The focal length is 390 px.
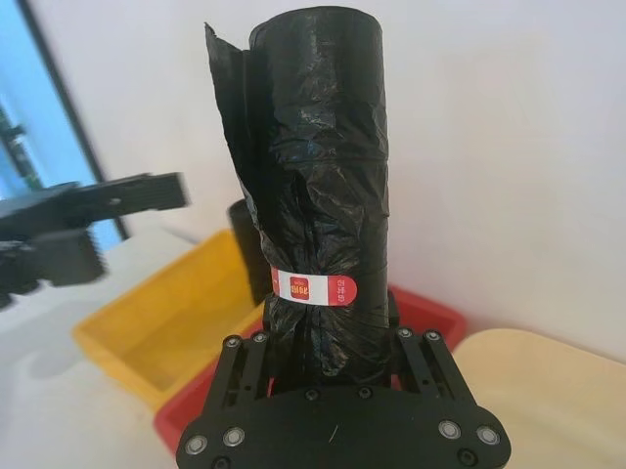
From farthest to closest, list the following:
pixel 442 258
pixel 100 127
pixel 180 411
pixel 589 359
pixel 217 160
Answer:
pixel 100 127 → pixel 217 160 → pixel 442 258 → pixel 180 411 → pixel 589 359

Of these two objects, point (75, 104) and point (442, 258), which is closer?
point (442, 258)

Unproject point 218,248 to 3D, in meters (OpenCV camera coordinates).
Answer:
(-0.141, 0.021, 0.564)

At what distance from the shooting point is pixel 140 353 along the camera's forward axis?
1.543ft

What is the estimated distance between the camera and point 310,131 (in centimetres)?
11.9

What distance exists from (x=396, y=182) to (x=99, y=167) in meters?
0.734

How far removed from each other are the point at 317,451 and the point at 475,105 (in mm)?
269

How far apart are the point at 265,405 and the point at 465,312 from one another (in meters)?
0.323

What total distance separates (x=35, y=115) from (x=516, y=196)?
134.3 cm

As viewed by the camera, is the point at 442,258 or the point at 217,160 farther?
the point at 217,160

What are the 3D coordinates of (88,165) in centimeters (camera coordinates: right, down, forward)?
(-49.6, -15.1, 83.5)

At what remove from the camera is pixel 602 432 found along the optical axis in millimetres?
310

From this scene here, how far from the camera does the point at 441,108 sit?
0.303 m

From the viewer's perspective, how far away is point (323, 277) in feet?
0.424

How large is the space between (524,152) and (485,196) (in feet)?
0.162

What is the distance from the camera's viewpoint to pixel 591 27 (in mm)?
218

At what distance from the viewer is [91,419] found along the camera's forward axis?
1.313 feet

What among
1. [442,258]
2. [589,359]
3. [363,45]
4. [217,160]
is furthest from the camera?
[217,160]

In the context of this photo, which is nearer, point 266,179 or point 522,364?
point 266,179

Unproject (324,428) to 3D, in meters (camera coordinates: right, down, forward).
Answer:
(0.003, 0.053, 0.104)

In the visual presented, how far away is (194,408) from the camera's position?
13.28 inches

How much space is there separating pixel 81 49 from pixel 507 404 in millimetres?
780

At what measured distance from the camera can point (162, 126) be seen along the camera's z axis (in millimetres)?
586
